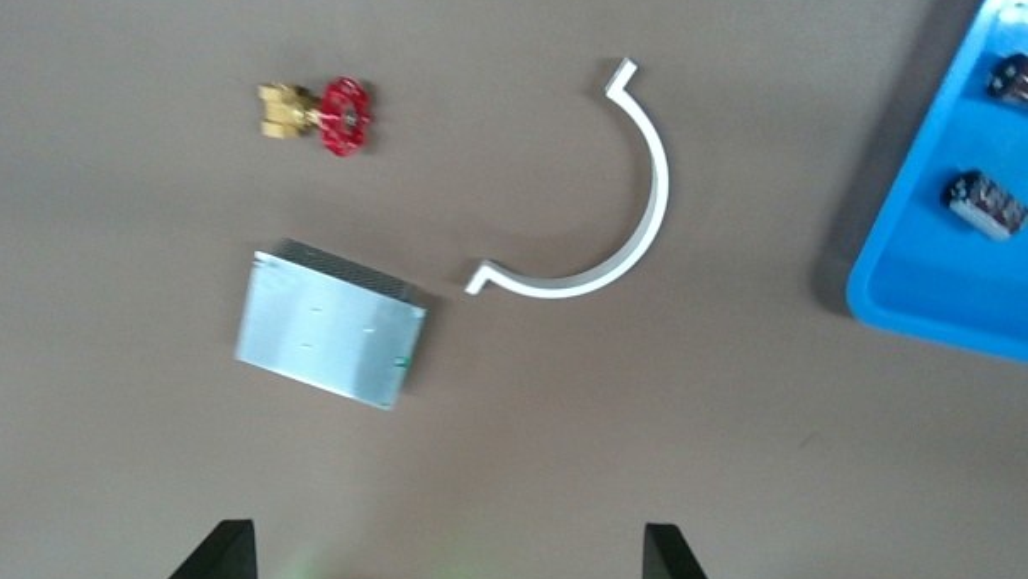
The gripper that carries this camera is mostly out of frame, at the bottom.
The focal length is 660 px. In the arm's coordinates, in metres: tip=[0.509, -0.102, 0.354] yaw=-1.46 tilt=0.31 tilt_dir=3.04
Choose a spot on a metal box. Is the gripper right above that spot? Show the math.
Metal box: at (333, 323)
Going straight down, the gripper lands at: (507, 210)
Offset right in the picture ≈ -0.133 m
Offset up in the picture ≈ -0.080 m
Picture right, in the arm's axes = (cos(yaw), sin(yaw)) = (cos(-1.46), sin(-1.46)) = (0.111, -0.994)
Picture up, in the arm's axes = (-sin(yaw), cos(yaw)) = (0.994, 0.111)
Move = offset right × picture right + offset up × picture up = -0.133 × (0.111, -0.994) + (-0.080) × (0.994, 0.111) = (-0.094, 0.123) m
Target = tip + move = (0.509, -0.102) + (-0.094, 0.123) = (0.415, 0.021) m
Distance to move = √((-0.094)² + 0.123²) = 0.155 m
Lined up (within 0.02 m)? 0.155 ≥ 0.02, so no
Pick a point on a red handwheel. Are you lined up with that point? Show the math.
Red handwheel: at (343, 107)
Going straight down, the gripper lands at: (507, 210)
Offset right in the picture ≈ -0.107 m
Offset up in the picture ≈ 0.079 m
Picture right, in the arm's axes = (cos(yaw), sin(yaw)) = (cos(-1.46), sin(-1.46)) = (0.111, -0.994)
Picture up, in the arm's axes = (-sin(yaw), cos(yaw)) = (0.994, 0.111)
Move = offset right × picture right + offset up × picture up = -0.107 × (0.111, -0.994) + 0.079 × (0.994, 0.111) = (0.067, 0.115) m
Target = tip + move = (0.509, -0.102) + (0.067, 0.115) = (0.576, 0.013) m
Distance to move = √(0.067² + 0.115²) = 0.133 m
Lined up (within 0.02 m)? 0.133 ≥ 0.02, so no
